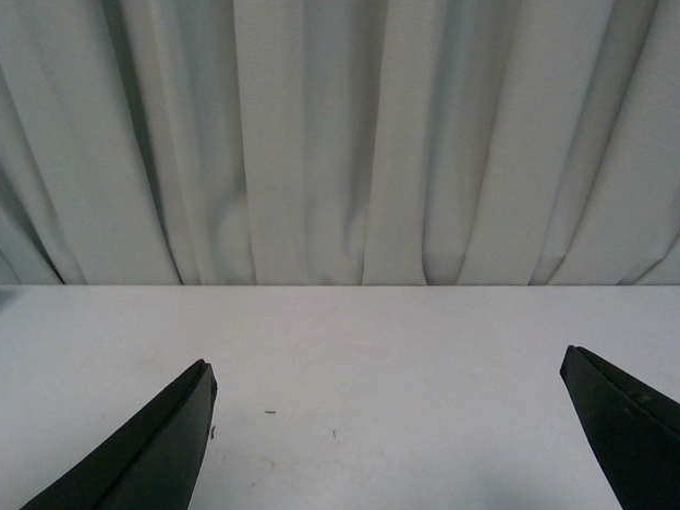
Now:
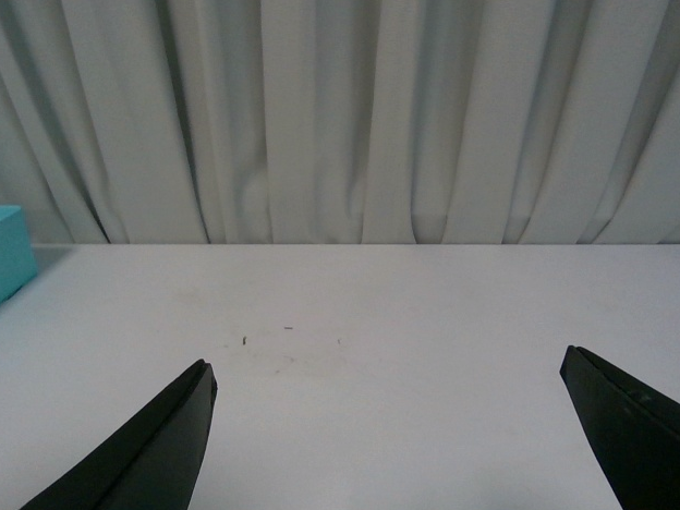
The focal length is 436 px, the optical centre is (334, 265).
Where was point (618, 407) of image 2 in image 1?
on the gripper
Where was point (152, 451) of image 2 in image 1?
on the gripper
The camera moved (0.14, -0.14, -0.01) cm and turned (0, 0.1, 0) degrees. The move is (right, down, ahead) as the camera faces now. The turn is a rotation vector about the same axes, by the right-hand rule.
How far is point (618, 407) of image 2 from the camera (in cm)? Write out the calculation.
Match in image 1: it moves with the camera, so can't triangulate
Depth by eye ≈ 8.0 cm
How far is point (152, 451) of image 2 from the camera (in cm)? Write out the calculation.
Match in image 1: it moves with the camera, so can't triangulate
Depth by eye ≈ 7.5 cm
